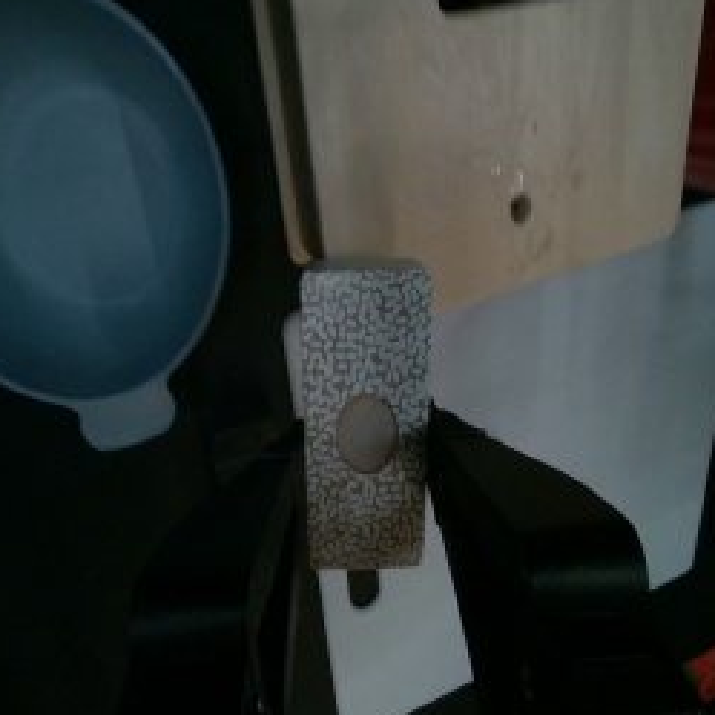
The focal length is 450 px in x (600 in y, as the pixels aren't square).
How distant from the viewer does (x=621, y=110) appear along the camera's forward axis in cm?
16.6

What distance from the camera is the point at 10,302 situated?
0.710 ft

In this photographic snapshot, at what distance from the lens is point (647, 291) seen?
12.79 inches

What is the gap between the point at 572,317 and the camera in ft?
1.03

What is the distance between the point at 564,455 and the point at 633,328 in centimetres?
8.6

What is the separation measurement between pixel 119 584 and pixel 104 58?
0.23m

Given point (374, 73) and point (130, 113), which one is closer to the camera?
point (374, 73)

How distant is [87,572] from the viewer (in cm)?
28.0

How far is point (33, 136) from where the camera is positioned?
0.691 feet

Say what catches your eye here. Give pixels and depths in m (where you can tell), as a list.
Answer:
- blue bowl [96,199]: 0.224 m
- white cutting board [575,337]: 0.321 m
- rice [368,409]
- tan wooden board [472,136]: 0.153 m

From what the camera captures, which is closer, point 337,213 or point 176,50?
point 337,213

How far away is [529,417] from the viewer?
33.0cm

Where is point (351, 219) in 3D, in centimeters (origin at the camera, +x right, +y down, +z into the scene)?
(-0.2, -3.4, 14.8)

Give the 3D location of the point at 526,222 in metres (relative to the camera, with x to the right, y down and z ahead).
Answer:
(0.063, -0.038, 0.168)

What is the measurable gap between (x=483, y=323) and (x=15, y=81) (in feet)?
0.88

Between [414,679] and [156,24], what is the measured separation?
390 mm

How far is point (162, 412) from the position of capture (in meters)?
0.26
